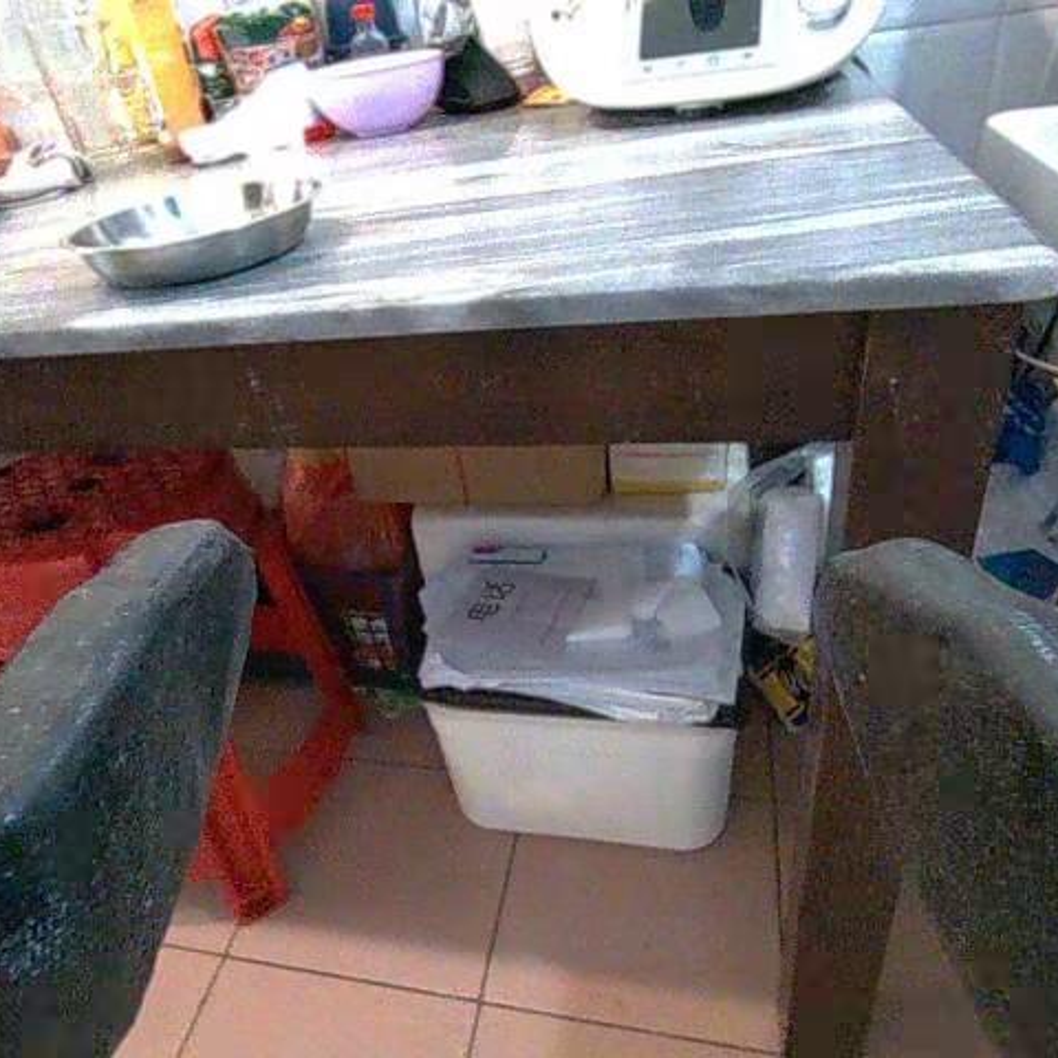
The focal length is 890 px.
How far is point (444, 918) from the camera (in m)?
0.948
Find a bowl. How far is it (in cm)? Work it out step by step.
Location: (384, 93)
Edges: (316, 106), (440, 84)
Apparent size = √((440 - 316)² + (106 - 84)²) = 126 px
True size ≈ 12.4 cm
Distance from the camera = focal length · true size / apparent size = 890 · 12.4 / 126 = 87.6 cm
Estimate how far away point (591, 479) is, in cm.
102.3
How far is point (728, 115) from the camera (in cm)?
69.3
